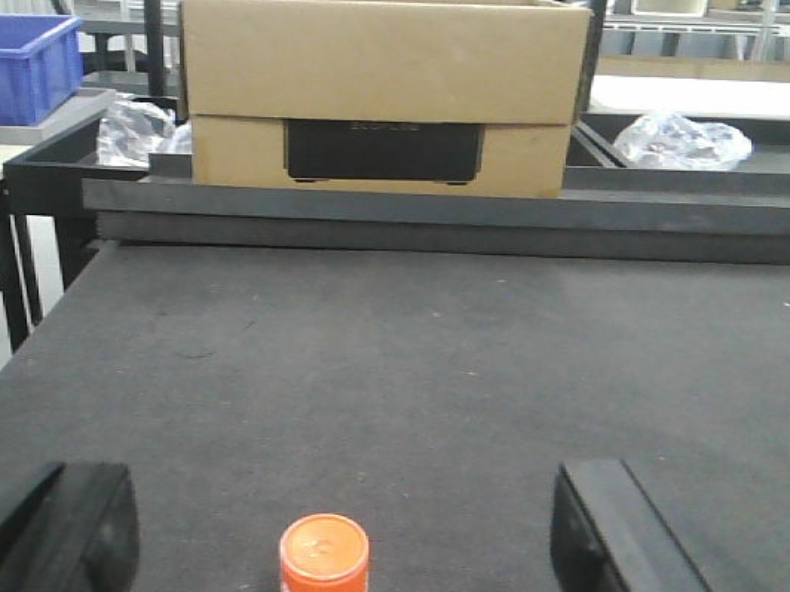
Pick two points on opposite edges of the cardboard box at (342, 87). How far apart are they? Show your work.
Physical size: about 44.5 cm
Edge pixels: (189, 82), (573, 96)
Size in pixels = sqrt((573 - 189)^2 + (96 - 82)^2) = 384 px
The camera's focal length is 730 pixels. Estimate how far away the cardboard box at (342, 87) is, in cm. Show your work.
Distance = focal length * physical size / size in pixels = 730 * 44.5 / 384 = 84.6 cm
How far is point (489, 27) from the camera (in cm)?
82.4
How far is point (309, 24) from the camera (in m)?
0.815
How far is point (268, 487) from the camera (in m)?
0.528
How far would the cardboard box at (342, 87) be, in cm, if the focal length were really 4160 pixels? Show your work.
Distance = focal length * physical size / size in pixels = 4160 * 44.5 / 384 = 482.1 cm
